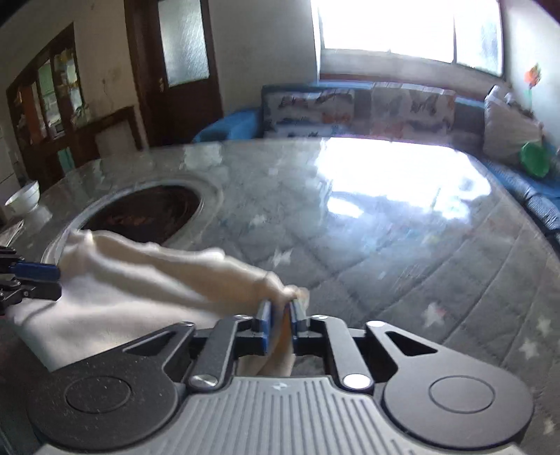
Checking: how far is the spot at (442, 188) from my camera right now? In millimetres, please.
345 mm
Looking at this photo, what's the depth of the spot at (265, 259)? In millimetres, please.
255 mm
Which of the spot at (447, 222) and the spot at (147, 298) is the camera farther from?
the spot at (447, 222)
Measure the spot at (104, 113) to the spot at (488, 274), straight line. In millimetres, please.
3103 mm
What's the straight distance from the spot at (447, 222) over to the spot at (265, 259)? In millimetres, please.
231 mm
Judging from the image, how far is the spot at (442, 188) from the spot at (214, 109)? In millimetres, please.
2202 mm
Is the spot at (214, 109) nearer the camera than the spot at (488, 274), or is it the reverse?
the spot at (488, 274)
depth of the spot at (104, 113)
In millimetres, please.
2038 mm
